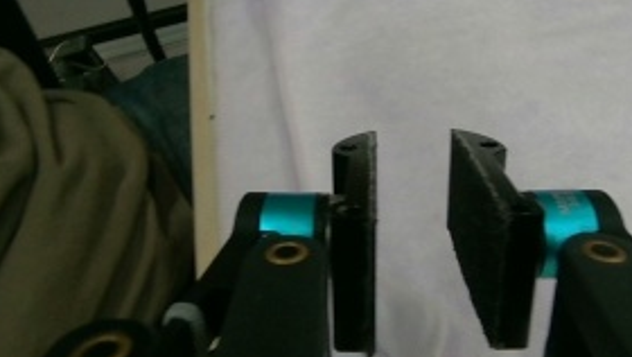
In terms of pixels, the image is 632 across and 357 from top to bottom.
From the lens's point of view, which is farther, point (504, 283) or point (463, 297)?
point (463, 297)

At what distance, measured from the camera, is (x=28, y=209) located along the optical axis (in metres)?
0.285

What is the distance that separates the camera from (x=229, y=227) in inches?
8.62

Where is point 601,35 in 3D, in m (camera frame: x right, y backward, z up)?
(0.148, -0.237, 0.074)

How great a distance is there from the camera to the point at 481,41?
0.828ft

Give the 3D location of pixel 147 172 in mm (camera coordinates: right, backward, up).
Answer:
(-115, -351, 4)

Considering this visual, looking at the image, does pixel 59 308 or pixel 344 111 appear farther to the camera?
pixel 59 308

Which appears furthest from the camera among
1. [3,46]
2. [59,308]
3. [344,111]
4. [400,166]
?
[3,46]

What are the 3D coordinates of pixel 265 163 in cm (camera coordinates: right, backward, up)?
(-2.3, -23.5, 0.7)

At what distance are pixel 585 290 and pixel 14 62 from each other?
0.393 meters

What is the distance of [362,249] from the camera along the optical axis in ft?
0.262

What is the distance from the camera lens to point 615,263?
6.3 centimetres

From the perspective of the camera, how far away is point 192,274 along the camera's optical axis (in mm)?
328

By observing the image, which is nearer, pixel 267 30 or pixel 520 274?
pixel 520 274

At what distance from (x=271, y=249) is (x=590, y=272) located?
43 mm

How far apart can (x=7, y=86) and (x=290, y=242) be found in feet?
1.113

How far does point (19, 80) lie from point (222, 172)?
0.197 metres

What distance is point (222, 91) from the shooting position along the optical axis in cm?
27.5

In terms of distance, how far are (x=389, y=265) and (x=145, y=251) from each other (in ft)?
0.599

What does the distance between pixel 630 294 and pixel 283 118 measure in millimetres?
207

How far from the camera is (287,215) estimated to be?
0.272 feet

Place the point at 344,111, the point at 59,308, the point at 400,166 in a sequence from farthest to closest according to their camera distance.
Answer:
the point at 59,308 > the point at 344,111 > the point at 400,166

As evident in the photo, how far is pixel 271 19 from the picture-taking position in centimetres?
30.7
